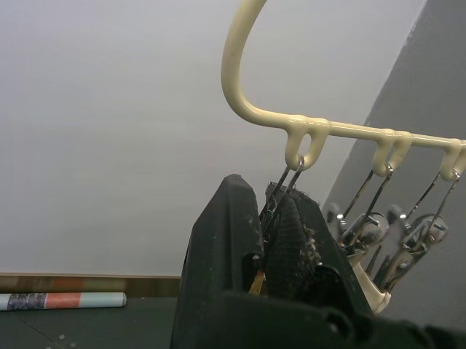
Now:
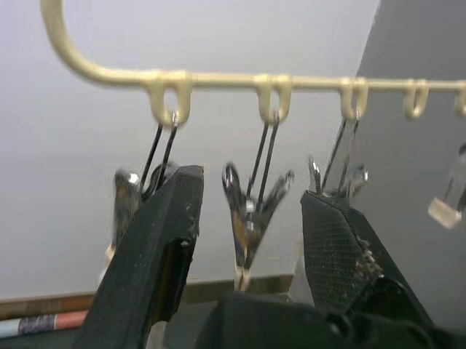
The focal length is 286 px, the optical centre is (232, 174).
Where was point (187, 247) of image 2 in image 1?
on the gripper
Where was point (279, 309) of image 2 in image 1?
on the gripper
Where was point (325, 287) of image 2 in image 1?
on the gripper
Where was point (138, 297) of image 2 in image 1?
on the gripper
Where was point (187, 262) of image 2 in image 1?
on the gripper
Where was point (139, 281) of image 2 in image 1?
on the gripper
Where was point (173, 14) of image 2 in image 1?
out of view
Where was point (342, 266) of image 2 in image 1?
on the gripper
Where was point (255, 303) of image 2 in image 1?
on the gripper
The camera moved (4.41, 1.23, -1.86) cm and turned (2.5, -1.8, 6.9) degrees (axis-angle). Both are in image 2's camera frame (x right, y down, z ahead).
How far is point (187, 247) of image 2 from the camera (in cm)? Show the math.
Match in image 1: it moves with the camera, so can't triangulate
Estimated depth ≈ 6.5 cm
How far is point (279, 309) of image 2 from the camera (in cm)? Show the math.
Match in image 1: it moves with the camera, so can't triangulate
Estimated depth ≈ 4.5 cm
